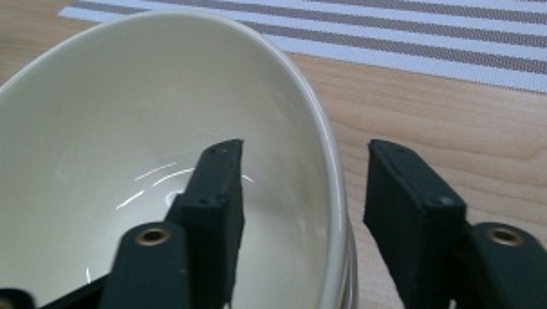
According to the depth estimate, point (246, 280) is 7 inches from the camera.
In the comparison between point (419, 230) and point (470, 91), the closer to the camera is point (419, 230).
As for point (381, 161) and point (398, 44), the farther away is point (398, 44).
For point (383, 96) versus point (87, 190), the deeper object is point (383, 96).
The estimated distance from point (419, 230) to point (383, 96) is 7 inches.
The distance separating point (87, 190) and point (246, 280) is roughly 4 inches.
